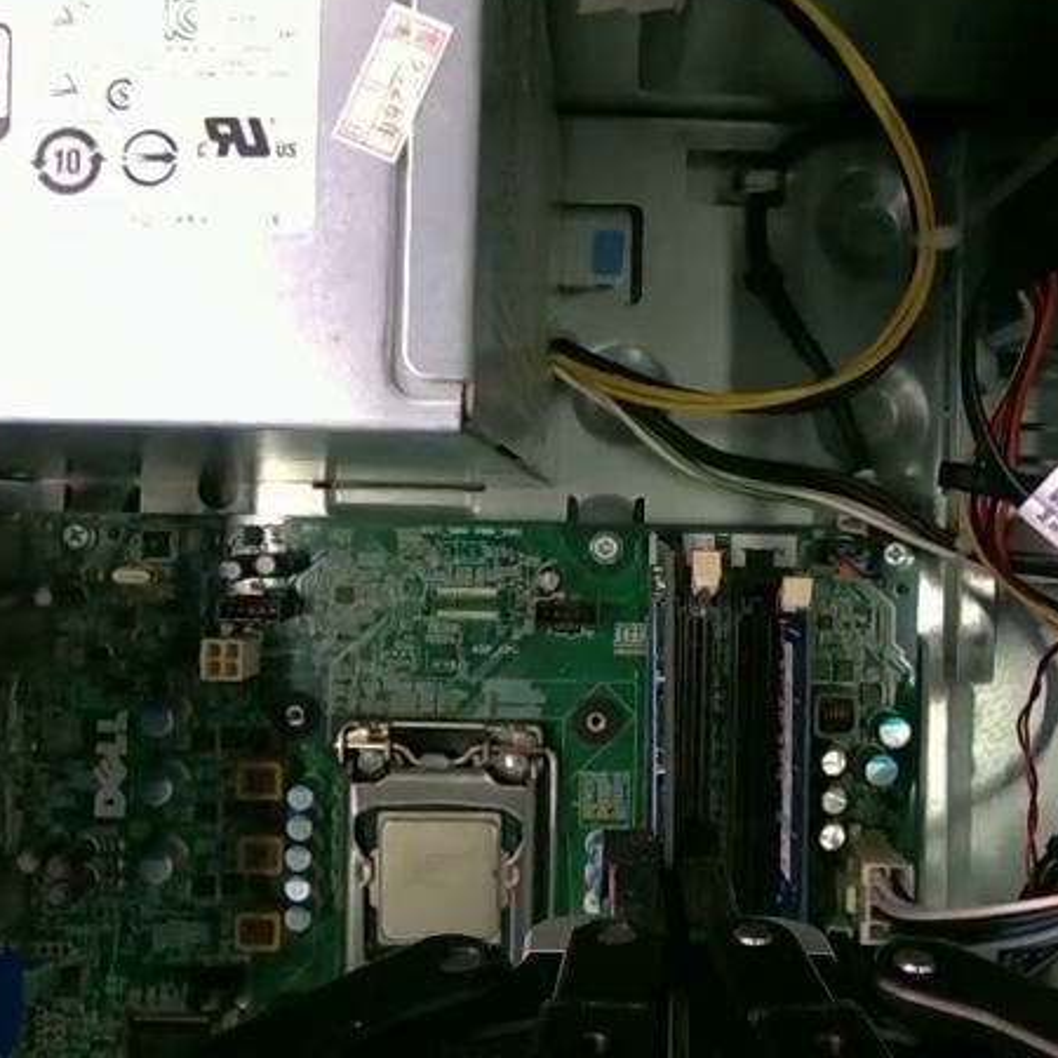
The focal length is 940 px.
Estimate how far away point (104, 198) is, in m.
0.092
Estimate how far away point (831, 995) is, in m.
0.092
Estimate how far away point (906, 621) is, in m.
0.233
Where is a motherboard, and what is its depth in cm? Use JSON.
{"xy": [255, 753], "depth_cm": 23.0}
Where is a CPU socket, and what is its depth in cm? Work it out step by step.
Position in the image: (454, 800)
Edge pixels: (350, 845), (552, 836)
Span in pixels = √((552 - 350)² + (845 - 836)²) = 202 px
Actual span ≈ 4.9 cm
Distance from the camera = focal length × actual span / span in pixels = 940 × 4.9 / 202 = 22.8 cm
